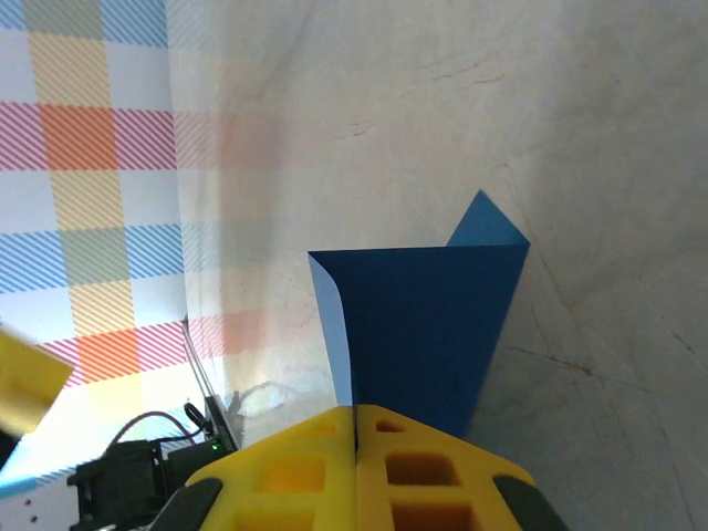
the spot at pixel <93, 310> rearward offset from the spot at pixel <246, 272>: 317 mm
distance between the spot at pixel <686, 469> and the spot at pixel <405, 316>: 68 mm
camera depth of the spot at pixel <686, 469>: 90 mm
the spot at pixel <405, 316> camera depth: 117 mm
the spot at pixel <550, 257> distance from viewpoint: 112 mm
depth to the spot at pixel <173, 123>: 659 mm
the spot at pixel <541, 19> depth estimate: 106 mm
